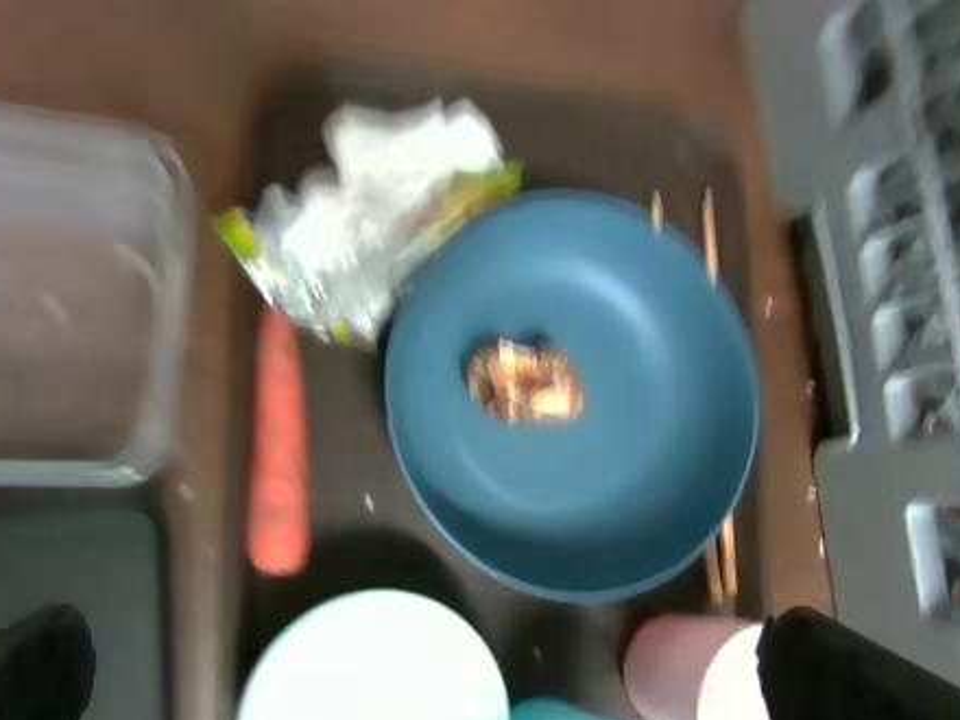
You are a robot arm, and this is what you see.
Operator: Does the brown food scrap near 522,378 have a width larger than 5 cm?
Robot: nope
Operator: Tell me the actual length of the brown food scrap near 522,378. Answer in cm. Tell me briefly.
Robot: Estimated 5.7 cm.
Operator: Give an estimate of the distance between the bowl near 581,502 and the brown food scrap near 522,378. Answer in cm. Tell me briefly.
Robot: About 8.1 cm.
